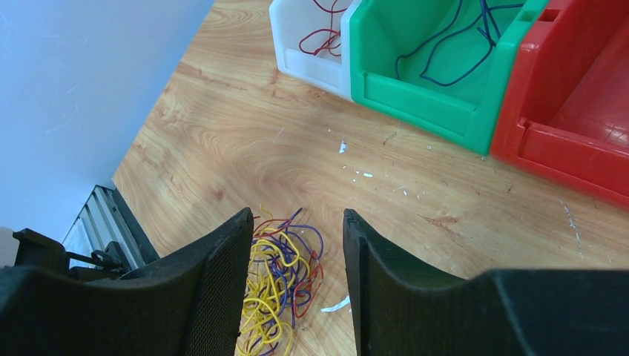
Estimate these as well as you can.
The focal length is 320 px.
[INFO] fingertips → the green plastic bin at (423,96): 12.6 centimetres
[INFO] measured depth of the red plastic bin at (564,141): 15.6 centimetres
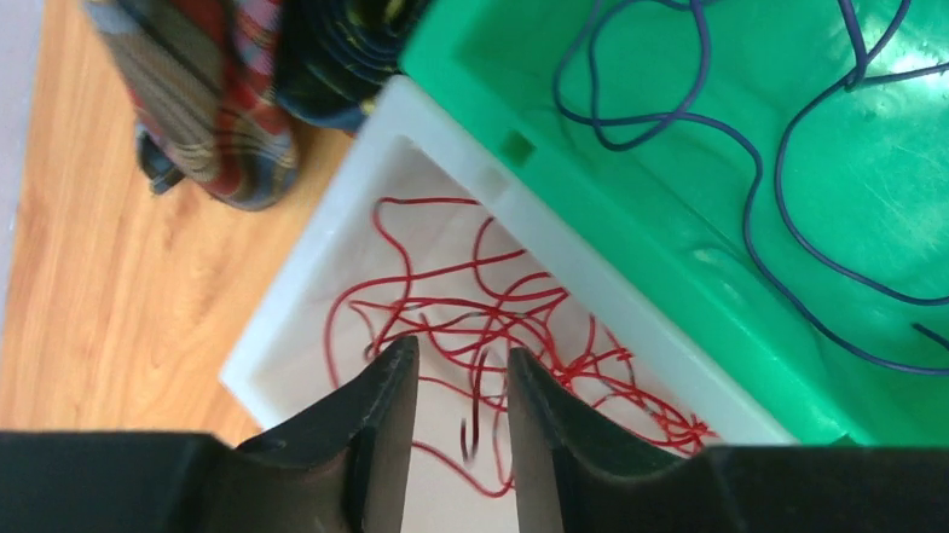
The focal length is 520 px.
[INFO] fingertips → the white bin at (305,307): 5.0 centimetres
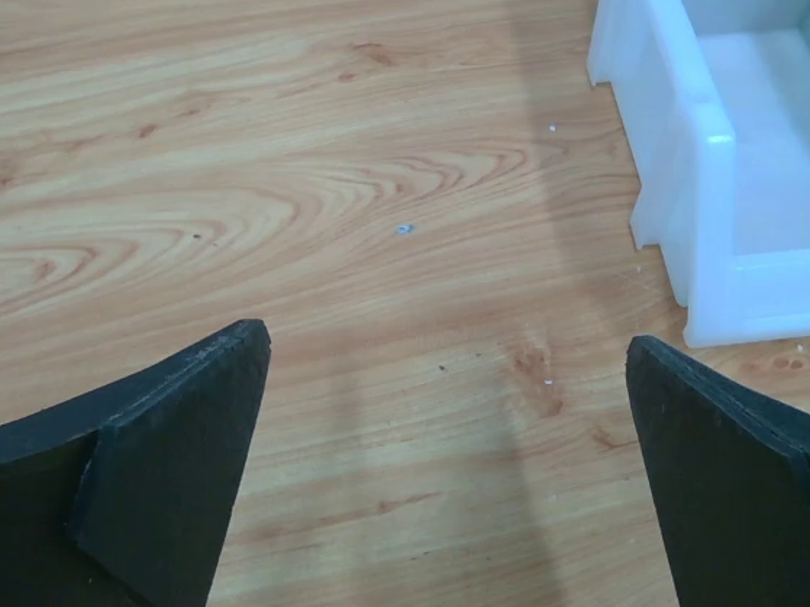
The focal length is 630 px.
[INFO] fingertips → the white bin at (752,128): 20.0 centimetres
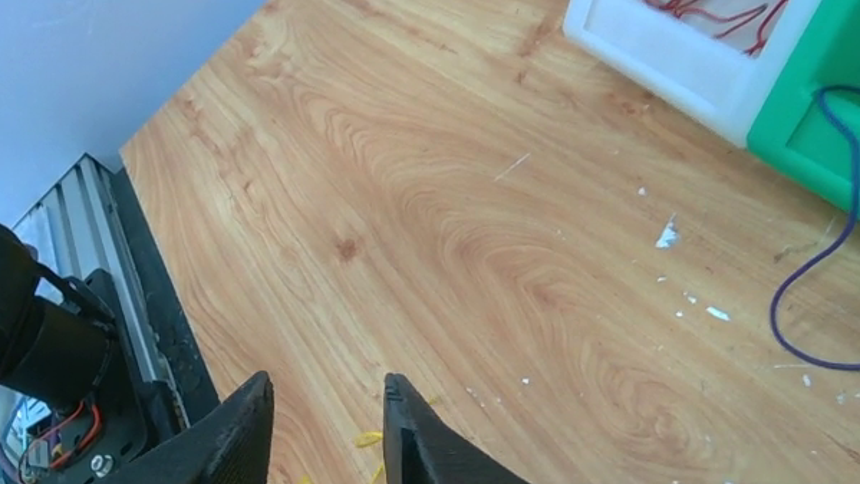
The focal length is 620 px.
[INFO] fingertips → the white bin at (685,55): 21.5 centimetres
